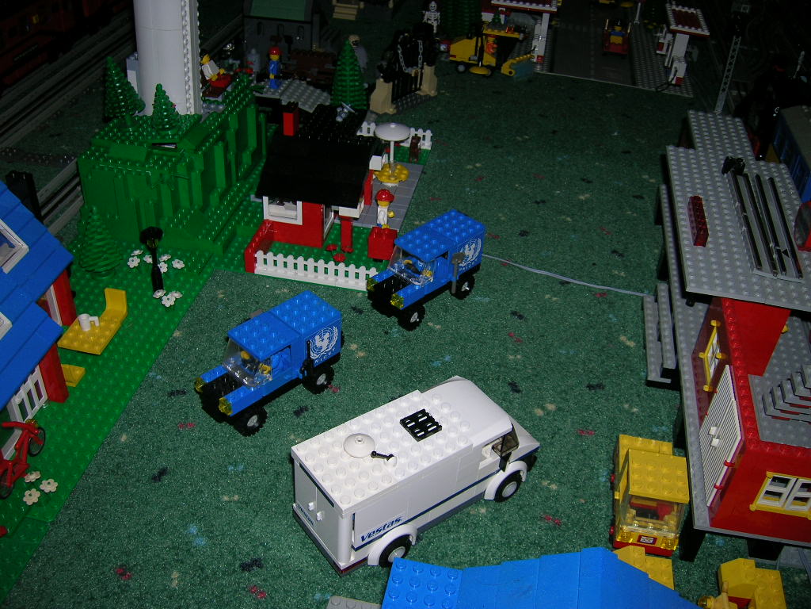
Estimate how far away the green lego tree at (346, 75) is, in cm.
83.1
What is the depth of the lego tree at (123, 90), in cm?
67.2
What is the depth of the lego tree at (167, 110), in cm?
64.5
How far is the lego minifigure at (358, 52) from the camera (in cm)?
97.6
